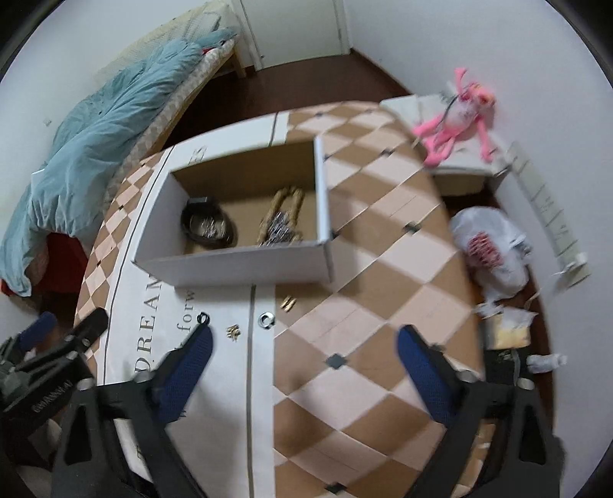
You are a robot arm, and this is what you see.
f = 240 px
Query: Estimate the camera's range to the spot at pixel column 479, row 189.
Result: roughly 616 mm
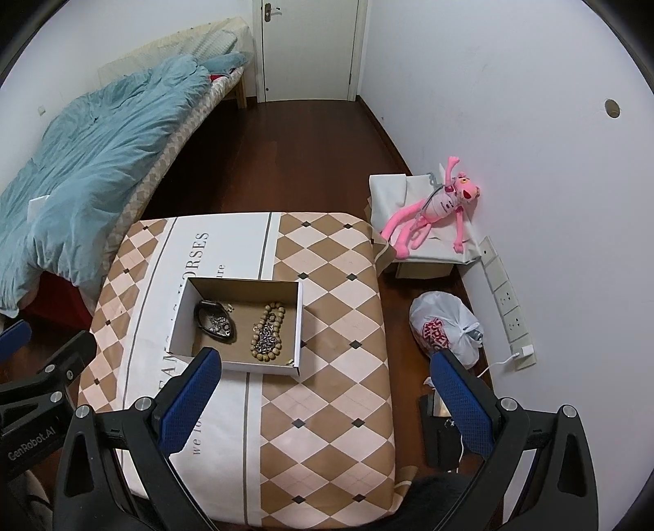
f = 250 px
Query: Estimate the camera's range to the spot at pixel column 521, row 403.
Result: roughly 520 mm
